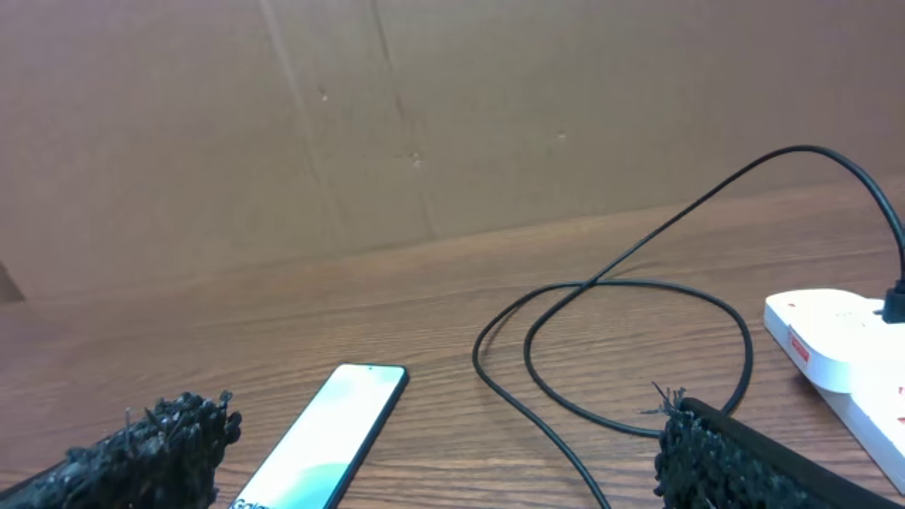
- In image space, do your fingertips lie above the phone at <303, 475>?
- Yes.
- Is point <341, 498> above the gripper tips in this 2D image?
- No.
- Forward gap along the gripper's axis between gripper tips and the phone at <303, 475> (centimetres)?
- 15 centimetres more.
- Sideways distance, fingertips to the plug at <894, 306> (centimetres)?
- 24 centimetres right, approximately.
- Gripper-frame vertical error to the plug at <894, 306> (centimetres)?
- Move 6 centimetres down.
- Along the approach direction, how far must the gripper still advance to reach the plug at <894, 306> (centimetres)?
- It's 15 centimetres.
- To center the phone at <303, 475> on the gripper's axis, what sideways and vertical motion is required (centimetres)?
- Move 10 centimetres left and 21 centimetres down.
